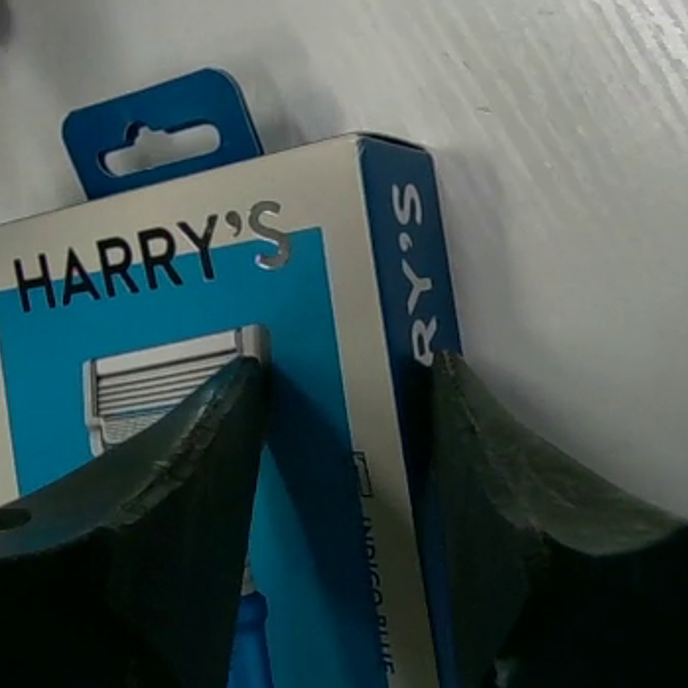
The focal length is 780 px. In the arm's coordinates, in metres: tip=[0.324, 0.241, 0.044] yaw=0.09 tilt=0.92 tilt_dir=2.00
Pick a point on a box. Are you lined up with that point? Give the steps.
Box: at (298, 259)
Going straight down, the gripper lands at: (347, 370)
Error right in the picture ≈ -0.004 m
Error up in the picture ≈ 0.021 m
Picture right, in the arm's axes = (cos(yaw), sin(yaw)) = (cos(0.09), sin(0.09)) = (0.996, 0.090)
Picture up, in the arm's axes = (-sin(yaw), cos(yaw)) = (-0.090, 0.996)
Move = error right × picture right + error up × picture up = -0.004 × (0.996, 0.090) + 0.021 × (-0.090, 0.996) = (-0.006, 0.021) m
Goal = tip + move = (0.324, 0.241) + (-0.006, 0.021) = (0.318, 0.262) m
Distance to move = √((-0.006)² + 0.021²) = 0.022 m
Lined up (within 0.02 m)? 0.022 ≥ 0.02, so no
